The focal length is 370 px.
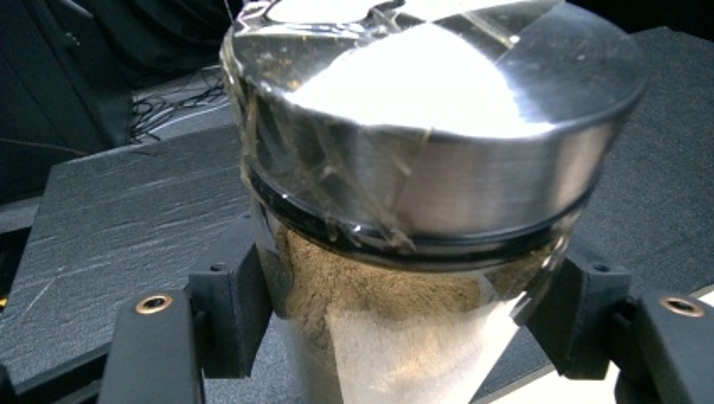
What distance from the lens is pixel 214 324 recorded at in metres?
0.072

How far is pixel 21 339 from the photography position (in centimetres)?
13.7

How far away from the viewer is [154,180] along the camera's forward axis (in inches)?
7.83

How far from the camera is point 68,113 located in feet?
3.925

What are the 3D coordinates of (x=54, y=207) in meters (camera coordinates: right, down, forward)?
(-0.155, 0.003, 0.185)

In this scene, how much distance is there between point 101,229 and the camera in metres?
0.175

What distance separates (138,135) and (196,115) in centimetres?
25.9

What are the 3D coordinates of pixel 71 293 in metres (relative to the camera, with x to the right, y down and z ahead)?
(-0.119, 0.038, 0.150)

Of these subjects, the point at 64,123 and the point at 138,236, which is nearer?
the point at 138,236

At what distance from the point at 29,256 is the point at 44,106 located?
1.346m

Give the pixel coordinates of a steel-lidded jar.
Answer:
(420, 167)

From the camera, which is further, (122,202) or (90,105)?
(90,105)

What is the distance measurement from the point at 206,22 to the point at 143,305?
1.930 m

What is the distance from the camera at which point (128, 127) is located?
1.590 metres

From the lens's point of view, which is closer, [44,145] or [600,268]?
[600,268]

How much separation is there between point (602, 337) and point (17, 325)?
19.5 cm

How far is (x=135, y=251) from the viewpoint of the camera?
165 millimetres

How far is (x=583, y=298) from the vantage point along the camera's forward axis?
2.82 inches
